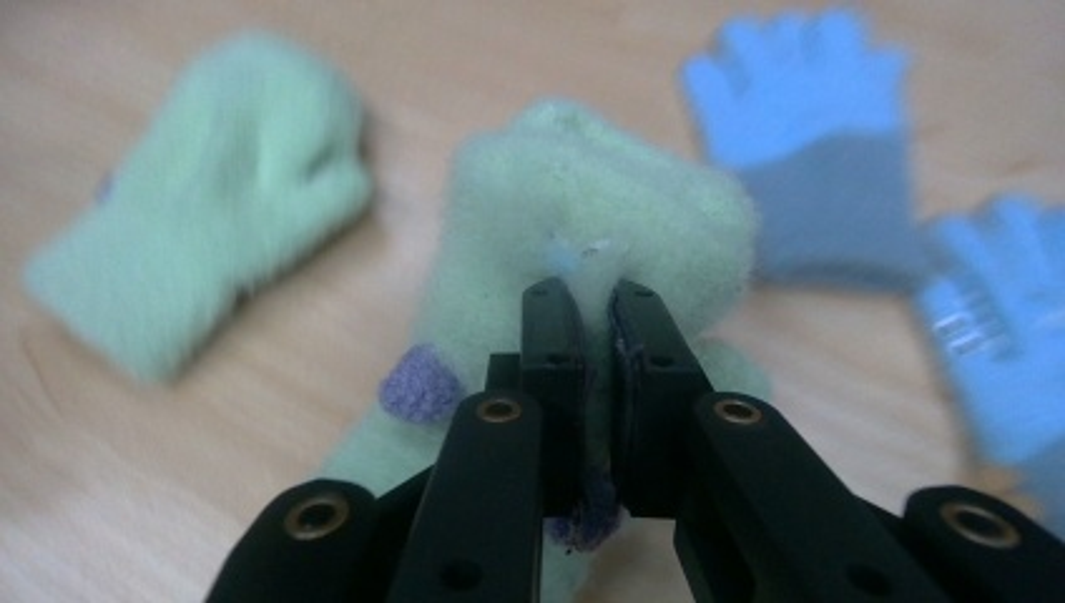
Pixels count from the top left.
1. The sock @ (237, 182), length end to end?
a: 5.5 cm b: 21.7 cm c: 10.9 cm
c: 10.9 cm
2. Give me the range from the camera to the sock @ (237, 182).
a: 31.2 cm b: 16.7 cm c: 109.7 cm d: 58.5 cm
b: 16.7 cm
